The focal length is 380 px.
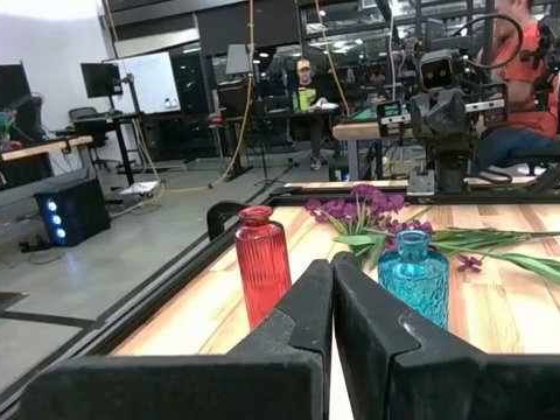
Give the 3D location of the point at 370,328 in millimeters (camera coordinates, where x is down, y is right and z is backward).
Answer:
(21, 16, -67)

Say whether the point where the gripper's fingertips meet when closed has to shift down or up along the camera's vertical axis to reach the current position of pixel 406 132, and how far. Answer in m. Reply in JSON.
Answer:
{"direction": "up", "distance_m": 0.145}

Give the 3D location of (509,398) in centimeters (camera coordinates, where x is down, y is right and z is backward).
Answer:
(1.8, 2.2, -3.4)

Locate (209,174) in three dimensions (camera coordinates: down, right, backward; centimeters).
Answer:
(-49.1, -96.7, -527.0)

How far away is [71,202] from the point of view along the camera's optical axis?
3.35m

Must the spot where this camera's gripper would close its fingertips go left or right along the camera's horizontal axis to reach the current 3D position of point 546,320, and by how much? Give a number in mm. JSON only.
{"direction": "right", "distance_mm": 250}

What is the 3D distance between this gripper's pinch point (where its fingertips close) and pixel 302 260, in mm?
458

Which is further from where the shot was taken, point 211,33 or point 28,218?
point 211,33

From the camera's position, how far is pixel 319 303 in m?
0.08

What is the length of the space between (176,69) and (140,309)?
5019 millimetres

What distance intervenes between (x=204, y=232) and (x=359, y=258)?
2.85m

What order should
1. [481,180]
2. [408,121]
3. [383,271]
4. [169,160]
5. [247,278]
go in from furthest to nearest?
[169,160] > [481,180] > [408,121] > [247,278] > [383,271]

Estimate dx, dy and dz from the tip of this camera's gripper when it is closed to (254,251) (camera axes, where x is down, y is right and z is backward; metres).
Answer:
(0.020, -0.039, -0.261)

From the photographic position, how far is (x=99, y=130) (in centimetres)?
418.0

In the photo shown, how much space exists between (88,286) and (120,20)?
12.940 ft

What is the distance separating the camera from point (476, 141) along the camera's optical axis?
655 mm

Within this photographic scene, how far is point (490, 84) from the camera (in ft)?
1.69

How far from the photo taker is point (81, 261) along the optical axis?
3.04 meters

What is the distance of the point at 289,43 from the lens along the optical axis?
4.47 m

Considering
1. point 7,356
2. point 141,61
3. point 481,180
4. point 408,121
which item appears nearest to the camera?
point 408,121

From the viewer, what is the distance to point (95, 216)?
358.3cm

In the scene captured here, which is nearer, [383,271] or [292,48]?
[383,271]

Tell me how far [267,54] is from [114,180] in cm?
250.5

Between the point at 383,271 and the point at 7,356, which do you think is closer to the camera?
the point at 383,271

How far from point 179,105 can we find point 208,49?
2.668ft

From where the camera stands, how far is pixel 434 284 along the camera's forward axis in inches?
12.55

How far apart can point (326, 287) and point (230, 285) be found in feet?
1.48
